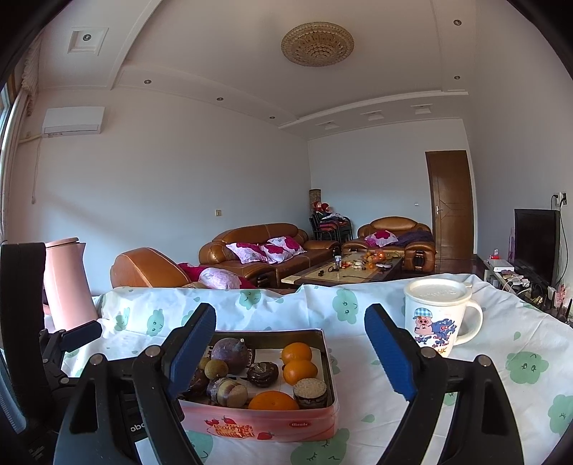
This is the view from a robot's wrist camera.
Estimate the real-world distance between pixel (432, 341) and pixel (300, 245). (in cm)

350

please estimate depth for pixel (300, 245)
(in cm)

371

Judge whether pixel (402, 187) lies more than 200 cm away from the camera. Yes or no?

yes

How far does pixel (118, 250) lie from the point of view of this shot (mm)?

1874

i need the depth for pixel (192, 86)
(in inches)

86

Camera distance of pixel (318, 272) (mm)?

1968

